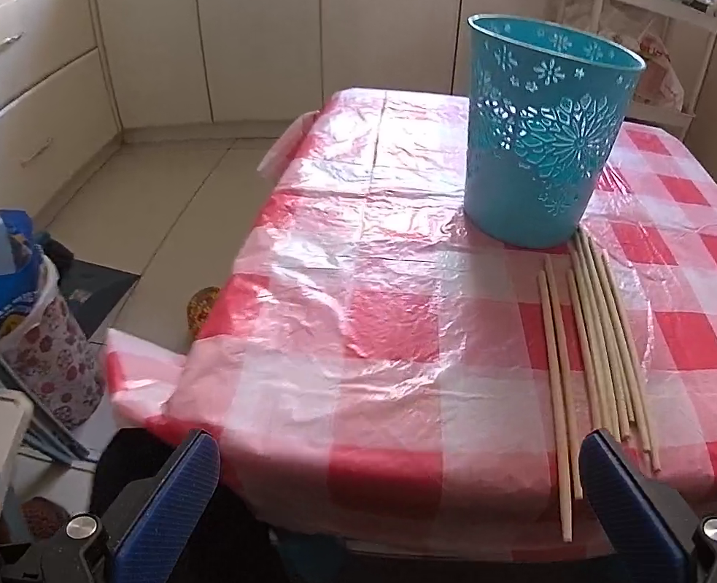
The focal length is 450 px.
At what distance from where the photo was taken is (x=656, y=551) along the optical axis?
6.2cm

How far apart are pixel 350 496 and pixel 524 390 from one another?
0.11 metres

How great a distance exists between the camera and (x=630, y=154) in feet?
1.51

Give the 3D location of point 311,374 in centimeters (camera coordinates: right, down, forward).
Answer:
(-2.7, 4.6, 24.7)

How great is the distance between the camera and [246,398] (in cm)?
23.3

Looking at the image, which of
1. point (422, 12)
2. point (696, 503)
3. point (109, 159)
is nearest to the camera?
point (696, 503)

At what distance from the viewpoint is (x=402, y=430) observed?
0.22 m

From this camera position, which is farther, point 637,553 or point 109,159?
point 109,159

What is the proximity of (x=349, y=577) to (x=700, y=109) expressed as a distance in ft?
4.70

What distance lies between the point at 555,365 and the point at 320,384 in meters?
0.14

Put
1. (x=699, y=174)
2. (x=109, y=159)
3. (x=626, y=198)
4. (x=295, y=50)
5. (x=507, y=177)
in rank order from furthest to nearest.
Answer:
1. (x=109, y=159)
2. (x=295, y=50)
3. (x=699, y=174)
4. (x=626, y=198)
5. (x=507, y=177)

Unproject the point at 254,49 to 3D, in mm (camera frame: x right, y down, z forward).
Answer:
(-314, -701, 1148)

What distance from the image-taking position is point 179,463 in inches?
3.74

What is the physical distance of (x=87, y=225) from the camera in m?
1.11

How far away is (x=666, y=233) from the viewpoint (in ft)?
1.16

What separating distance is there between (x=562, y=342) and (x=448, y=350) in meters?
0.07

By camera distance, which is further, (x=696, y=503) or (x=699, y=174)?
(x=699, y=174)

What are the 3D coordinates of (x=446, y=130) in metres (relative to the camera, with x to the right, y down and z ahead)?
(0.096, -0.180, 0.473)

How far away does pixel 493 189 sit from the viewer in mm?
312

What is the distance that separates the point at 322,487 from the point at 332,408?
0.138 feet

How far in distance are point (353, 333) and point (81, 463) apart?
614 millimetres

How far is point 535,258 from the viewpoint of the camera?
12.79 inches

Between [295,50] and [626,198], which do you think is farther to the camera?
[295,50]
